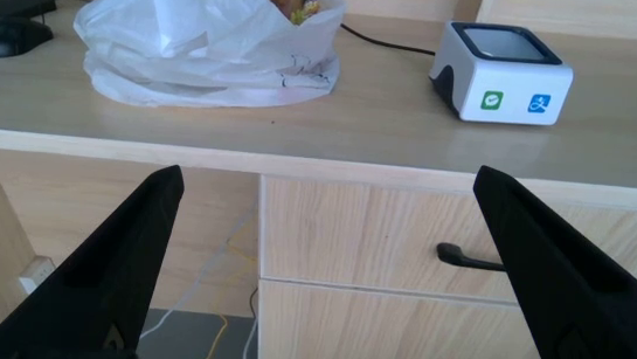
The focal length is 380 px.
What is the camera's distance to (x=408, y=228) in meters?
0.338

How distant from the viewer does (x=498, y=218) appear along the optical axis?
0.388 feet

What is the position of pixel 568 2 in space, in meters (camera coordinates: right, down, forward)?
(0.438, -0.308, 0.693)

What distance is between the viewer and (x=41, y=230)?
1050mm

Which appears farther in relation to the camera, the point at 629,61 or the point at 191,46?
the point at 629,61

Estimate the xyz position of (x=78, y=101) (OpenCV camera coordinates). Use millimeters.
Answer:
(-219, -71, 344)

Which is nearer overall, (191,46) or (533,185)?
(191,46)

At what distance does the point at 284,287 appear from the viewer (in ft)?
1.293

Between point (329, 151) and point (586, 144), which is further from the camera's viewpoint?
point (586, 144)

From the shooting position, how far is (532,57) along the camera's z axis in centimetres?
37.0

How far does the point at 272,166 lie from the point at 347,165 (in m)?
0.058

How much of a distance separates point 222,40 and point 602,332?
26.6 centimetres

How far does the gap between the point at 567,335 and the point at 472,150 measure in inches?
10.35

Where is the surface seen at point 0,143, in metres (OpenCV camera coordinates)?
(-0.253, -0.029, 0.295)

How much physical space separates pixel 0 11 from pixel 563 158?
709 millimetres

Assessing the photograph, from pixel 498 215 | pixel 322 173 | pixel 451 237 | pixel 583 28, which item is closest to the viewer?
pixel 498 215

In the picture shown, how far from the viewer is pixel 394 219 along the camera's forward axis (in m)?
0.332

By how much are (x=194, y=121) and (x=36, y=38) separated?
0.958 ft

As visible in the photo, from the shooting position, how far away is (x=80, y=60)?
16.84 inches

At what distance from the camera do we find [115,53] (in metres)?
0.260

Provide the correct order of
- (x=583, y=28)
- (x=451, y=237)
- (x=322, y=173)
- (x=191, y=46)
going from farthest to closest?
1. (x=583, y=28)
2. (x=451, y=237)
3. (x=322, y=173)
4. (x=191, y=46)

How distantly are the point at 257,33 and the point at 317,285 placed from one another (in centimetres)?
24.6

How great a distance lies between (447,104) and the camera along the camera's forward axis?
405mm
